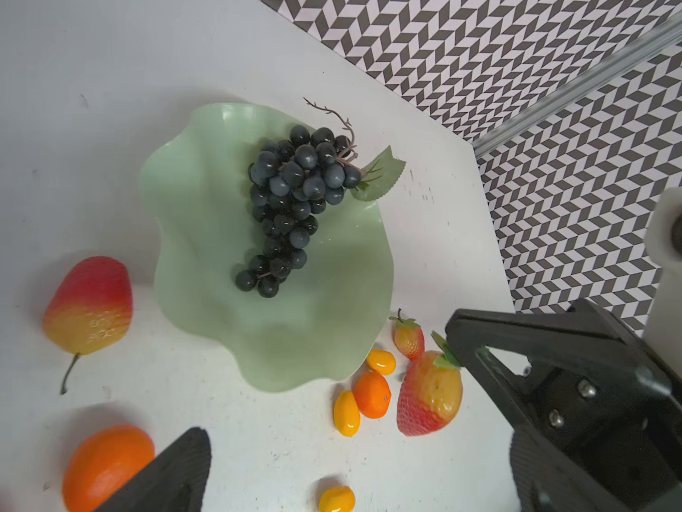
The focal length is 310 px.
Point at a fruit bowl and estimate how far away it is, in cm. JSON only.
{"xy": [302, 336], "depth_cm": 27.7}
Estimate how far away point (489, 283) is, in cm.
63.0
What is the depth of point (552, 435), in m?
0.15
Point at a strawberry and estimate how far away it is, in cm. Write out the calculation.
Pixel: (430, 395)
Edge pixels: (416, 435), (448, 348)
Size in the image = √((448 − 416)² + (435 − 348)²) = 93 px
True size ≈ 5.3 cm
Depth = focal length × true size ÷ size in the image = 310 × 5.3 ÷ 93 = 17.7 cm
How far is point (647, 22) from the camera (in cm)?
54.9
